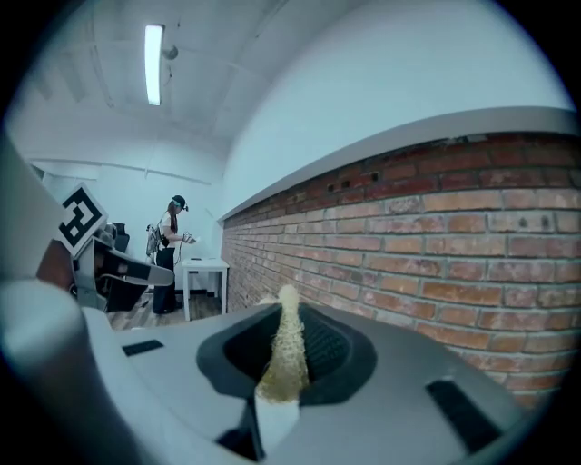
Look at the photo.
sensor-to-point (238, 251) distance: 5 feet
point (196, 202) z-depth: 7 feet
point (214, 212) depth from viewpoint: 8 feet
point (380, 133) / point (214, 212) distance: 9 feet
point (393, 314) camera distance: 1 foot
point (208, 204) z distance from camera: 7 feet
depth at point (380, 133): 1 foot
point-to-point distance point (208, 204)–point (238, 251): 5 feet
